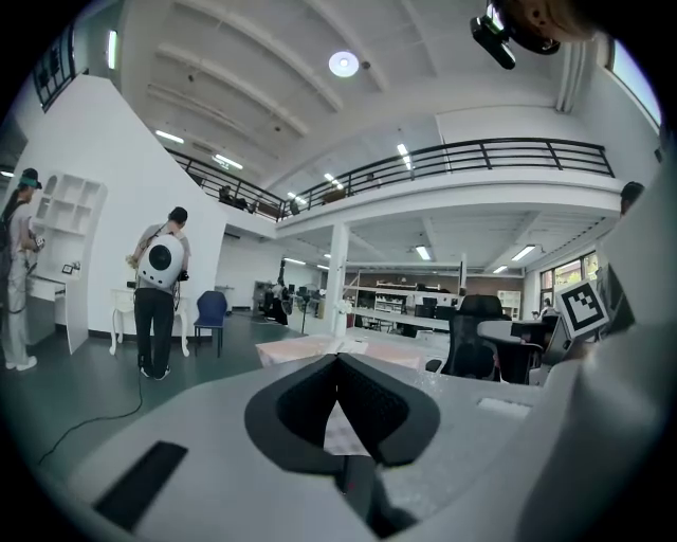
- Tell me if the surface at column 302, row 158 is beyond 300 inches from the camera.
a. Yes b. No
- b
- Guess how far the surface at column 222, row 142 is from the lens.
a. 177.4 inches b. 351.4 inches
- a
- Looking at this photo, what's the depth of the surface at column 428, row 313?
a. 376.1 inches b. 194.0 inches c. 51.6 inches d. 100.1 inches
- d
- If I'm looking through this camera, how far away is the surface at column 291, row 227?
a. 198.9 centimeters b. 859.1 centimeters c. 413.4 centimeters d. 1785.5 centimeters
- c
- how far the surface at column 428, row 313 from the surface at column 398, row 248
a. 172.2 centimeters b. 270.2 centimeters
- b
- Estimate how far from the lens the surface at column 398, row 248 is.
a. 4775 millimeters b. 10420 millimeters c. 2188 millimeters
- a
